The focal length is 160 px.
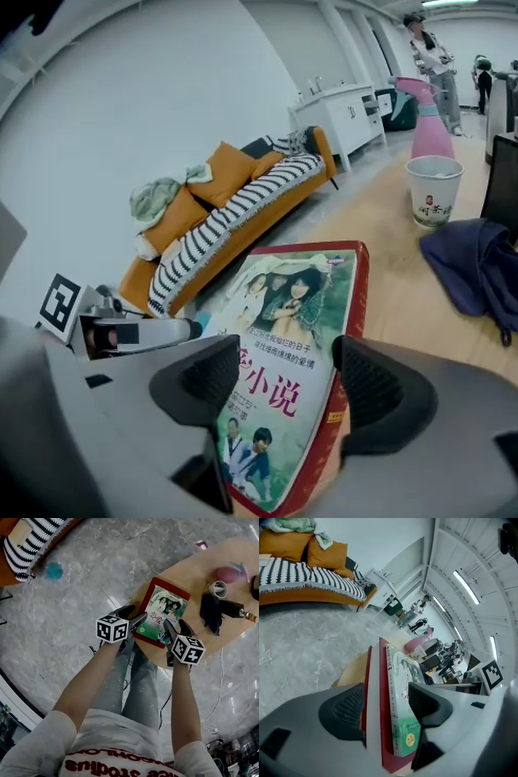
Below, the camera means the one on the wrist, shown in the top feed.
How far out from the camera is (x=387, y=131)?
1811mm

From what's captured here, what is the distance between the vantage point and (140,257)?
1211 mm

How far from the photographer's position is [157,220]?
46.17 inches

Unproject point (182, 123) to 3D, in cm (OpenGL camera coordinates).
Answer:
(-73.3, 121.5, -113.8)

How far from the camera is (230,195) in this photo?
4.183 ft

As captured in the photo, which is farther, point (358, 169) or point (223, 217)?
point (358, 169)

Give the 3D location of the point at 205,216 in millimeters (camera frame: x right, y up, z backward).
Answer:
(-462, 355, -1326)

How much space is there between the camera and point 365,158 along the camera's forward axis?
1.46 meters

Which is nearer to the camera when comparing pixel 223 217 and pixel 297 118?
pixel 223 217

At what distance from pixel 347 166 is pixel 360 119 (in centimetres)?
62.2

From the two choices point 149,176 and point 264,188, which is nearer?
point 264,188

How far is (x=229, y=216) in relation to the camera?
3.344 feet

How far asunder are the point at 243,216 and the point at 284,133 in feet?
4.28

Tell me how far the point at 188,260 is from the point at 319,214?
3.353 ft

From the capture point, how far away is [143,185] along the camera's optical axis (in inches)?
48.96

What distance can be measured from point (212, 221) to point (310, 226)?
717 mm

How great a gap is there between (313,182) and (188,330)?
47.64 inches

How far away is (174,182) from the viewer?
1156 mm

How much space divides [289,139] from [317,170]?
0.44m

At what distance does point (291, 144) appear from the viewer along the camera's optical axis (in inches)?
45.77

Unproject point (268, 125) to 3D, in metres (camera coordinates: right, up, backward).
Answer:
(0.059, 1.411, -1.400)
